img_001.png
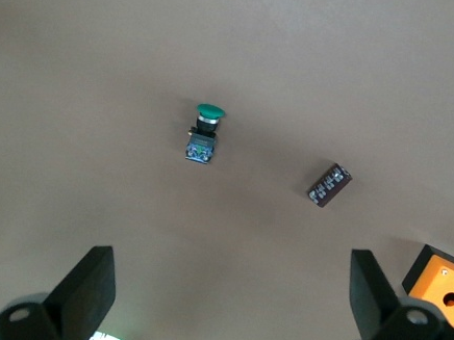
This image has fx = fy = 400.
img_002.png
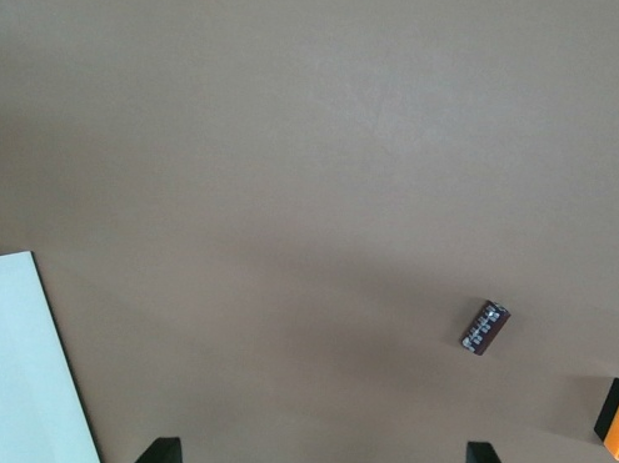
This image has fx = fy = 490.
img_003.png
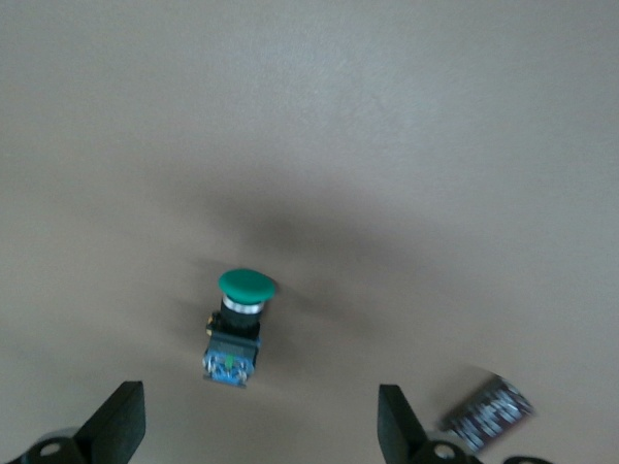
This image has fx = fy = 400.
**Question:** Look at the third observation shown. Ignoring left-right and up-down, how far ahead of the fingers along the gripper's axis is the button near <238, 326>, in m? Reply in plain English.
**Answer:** In the gripper's forward direction, the gap from the tips to the button near <238, 326> measures 0.108 meters.

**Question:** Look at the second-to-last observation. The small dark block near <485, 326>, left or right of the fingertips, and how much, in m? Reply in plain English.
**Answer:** To be in line with the small dark block near <485, 326>, the fingertips should slide 0.159 meters right.

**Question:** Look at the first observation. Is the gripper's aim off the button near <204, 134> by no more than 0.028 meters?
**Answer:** No

